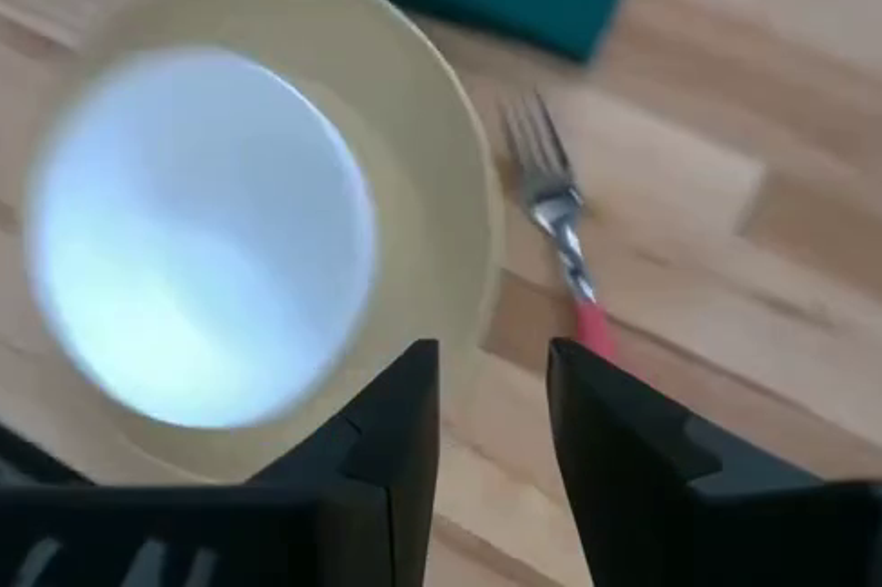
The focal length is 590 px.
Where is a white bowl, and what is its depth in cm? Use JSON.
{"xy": [201, 227], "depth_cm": 31.5}
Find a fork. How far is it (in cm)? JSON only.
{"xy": [551, 196], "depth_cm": 28.4}
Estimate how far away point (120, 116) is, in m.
0.27
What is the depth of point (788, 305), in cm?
26.7
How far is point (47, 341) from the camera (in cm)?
35.2
